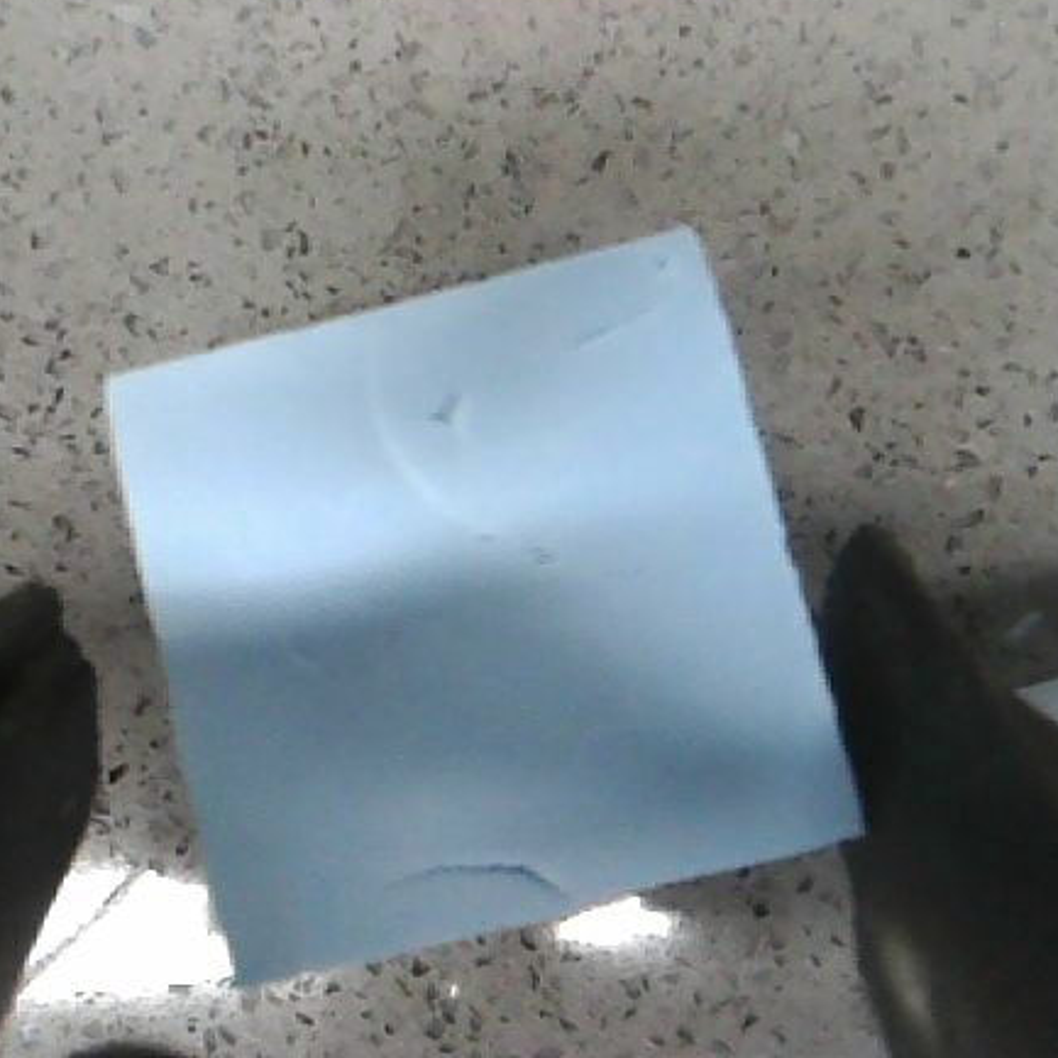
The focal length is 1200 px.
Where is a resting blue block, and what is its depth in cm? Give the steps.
Position in the image: (472, 592)
Endpoints: (394, 306), (552, 914)
Size in the image = √((552 − 394)² + (914 − 306)²) = 628 px
Physical size ≈ 5.7 cm
Distance from the camera = focal length × physical size / size in the image = 1200 × 5.7 / 628 = 10.9 cm
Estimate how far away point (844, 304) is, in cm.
17.6
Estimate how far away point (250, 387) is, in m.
0.113
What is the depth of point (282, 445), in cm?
11.2
